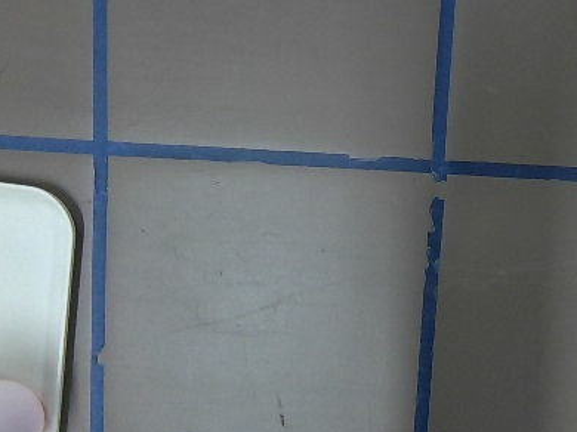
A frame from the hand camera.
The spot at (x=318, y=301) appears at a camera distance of 499 millimeters.
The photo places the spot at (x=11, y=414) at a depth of 490 millimeters.
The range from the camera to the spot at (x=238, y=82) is 482 millimeters.
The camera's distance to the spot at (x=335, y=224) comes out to 489 millimeters.
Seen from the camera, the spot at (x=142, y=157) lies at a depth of 499 millimeters.
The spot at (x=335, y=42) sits 470 millimeters from the camera.
